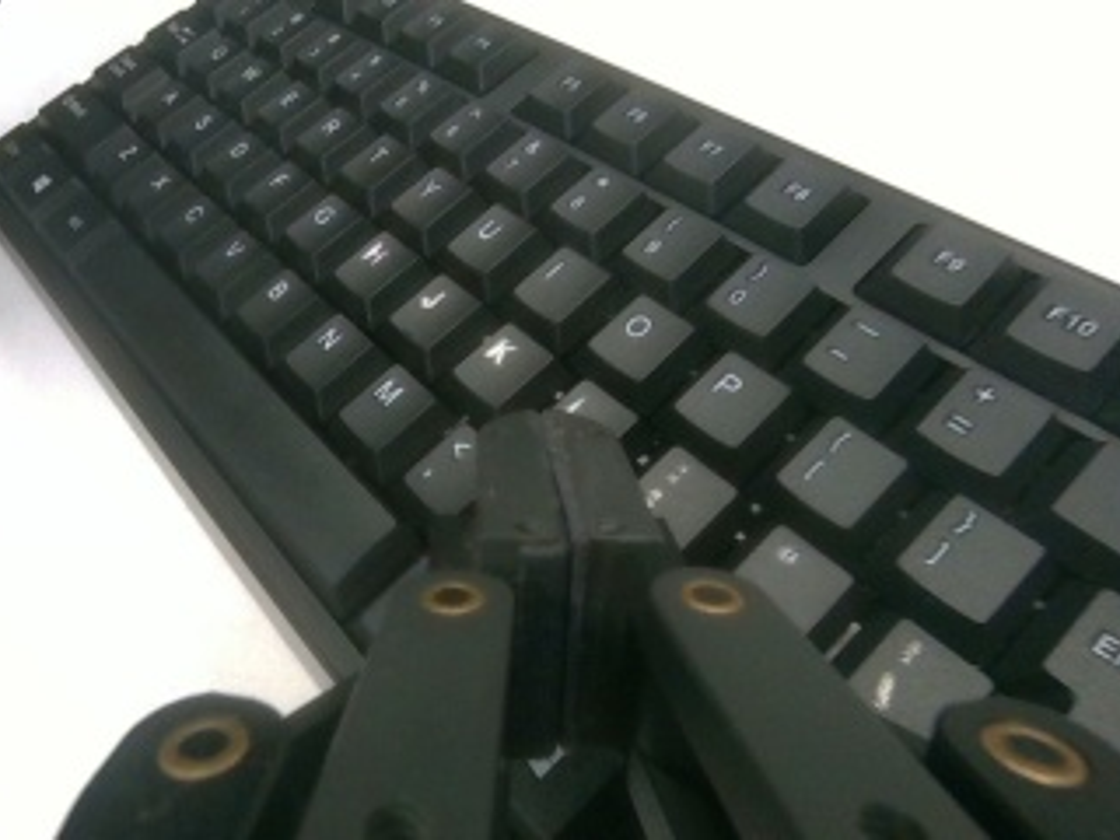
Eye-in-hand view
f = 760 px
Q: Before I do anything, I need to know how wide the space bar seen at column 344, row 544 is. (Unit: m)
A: 0.017
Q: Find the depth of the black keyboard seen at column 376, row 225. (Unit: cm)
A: 16.4
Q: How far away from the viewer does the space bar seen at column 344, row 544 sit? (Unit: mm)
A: 123
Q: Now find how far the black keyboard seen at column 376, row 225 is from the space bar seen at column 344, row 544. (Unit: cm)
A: 7.4
